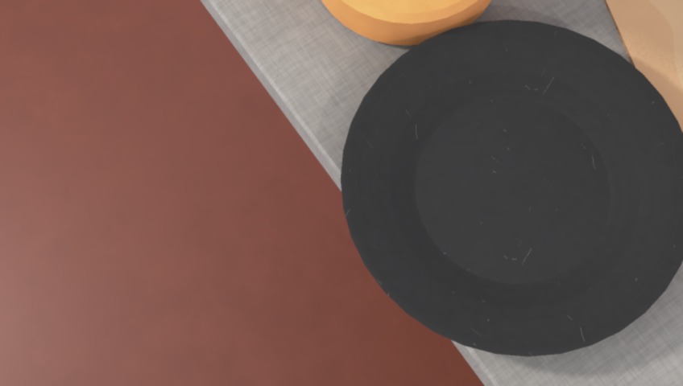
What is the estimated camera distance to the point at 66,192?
1391 millimetres

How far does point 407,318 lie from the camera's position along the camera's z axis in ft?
4.366

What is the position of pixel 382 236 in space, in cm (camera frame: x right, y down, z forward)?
(2.2, 2.3, 50.1)

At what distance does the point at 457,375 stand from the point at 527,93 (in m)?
0.834

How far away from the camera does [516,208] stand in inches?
20.31

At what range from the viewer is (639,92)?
1.705 ft

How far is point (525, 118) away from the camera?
1.744 ft

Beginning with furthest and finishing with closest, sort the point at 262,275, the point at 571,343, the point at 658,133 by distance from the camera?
the point at 262,275 → the point at 658,133 → the point at 571,343

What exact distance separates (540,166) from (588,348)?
102 mm

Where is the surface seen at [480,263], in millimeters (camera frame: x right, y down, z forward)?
(74, 38, 507)

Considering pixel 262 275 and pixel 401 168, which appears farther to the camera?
pixel 262 275

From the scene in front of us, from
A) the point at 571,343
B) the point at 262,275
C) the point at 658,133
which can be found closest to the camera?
the point at 571,343

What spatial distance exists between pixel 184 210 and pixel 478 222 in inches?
36.20

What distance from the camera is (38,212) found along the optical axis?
4.533ft

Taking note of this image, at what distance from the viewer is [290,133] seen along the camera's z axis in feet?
4.644

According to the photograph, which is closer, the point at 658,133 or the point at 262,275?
the point at 658,133

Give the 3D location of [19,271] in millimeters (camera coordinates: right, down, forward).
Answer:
(-461, 113, 1356)

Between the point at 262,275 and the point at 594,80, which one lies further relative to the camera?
the point at 262,275

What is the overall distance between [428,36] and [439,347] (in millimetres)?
843

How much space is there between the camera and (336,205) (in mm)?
1382

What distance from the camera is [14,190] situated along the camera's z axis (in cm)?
139.2

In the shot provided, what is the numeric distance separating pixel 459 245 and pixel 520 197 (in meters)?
0.044

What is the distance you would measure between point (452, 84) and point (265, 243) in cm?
86.2
